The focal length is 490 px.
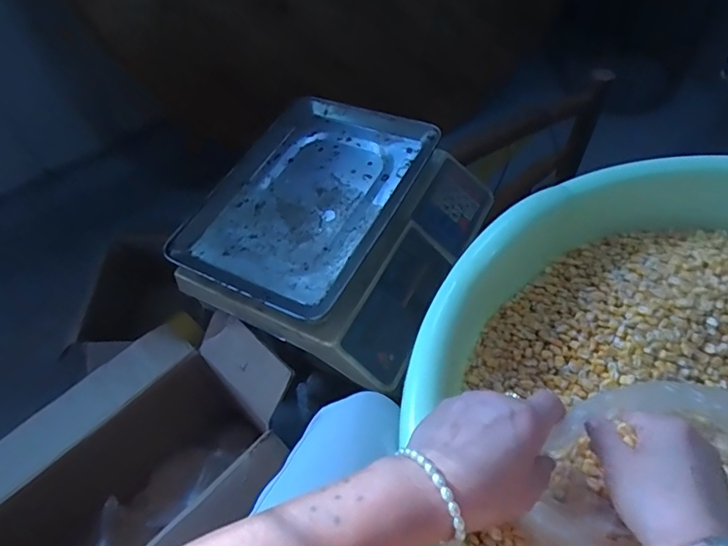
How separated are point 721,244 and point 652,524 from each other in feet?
1.107

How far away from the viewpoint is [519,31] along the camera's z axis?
1288mm

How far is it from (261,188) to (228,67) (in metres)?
0.928

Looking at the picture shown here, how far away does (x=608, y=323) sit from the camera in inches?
17.80

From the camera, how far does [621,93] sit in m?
1.371

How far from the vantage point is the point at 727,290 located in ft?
1.495

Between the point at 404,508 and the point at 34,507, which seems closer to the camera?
the point at 404,508

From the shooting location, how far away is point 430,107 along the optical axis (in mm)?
1266

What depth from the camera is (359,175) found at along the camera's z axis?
644mm

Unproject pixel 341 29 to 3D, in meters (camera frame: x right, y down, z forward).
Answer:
(-0.048, -0.516, 1.046)

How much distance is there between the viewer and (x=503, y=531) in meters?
0.350

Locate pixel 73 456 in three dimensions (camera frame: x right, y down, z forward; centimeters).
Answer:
(-37.9, 23.9, 64.2)

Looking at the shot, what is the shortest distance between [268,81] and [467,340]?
1224 millimetres

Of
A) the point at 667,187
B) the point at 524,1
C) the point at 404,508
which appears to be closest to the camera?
the point at 404,508

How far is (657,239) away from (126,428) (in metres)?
0.699

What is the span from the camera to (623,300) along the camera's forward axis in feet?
1.517

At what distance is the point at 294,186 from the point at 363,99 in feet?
1.974

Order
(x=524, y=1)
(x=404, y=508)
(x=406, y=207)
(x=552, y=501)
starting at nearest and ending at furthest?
(x=404, y=508) < (x=552, y=501) < (x=406, y=207) < (x=524, y=1)

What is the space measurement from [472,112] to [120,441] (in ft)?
3.739

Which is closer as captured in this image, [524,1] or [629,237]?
[629,237]

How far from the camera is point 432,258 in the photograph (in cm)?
62.9

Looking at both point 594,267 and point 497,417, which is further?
point 594,267

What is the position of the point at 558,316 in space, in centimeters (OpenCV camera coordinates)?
(18.3, 4.1, 46.5)
